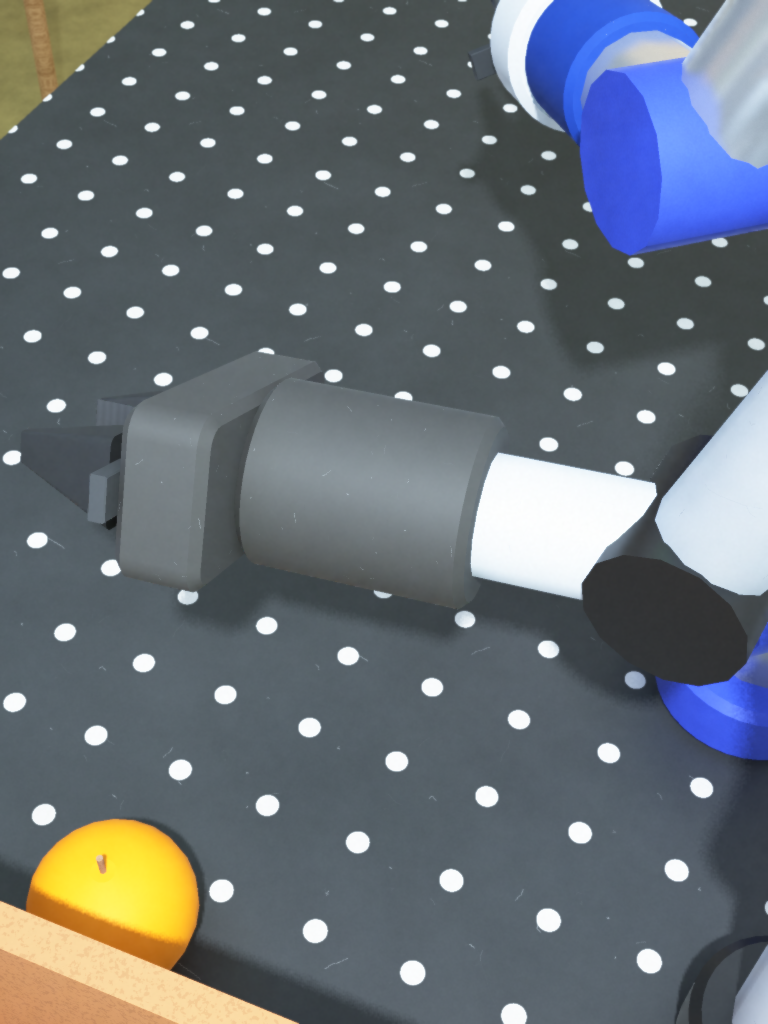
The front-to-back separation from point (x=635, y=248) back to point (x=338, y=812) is 9.9 centimetres.
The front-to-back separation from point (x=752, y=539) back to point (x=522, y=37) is 22.2 centimetres.
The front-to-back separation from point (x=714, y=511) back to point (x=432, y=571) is 6.0 centimetres.
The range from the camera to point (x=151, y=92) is 92.5 centimetres.
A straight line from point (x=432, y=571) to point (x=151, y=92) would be 62.0 centimetres long.
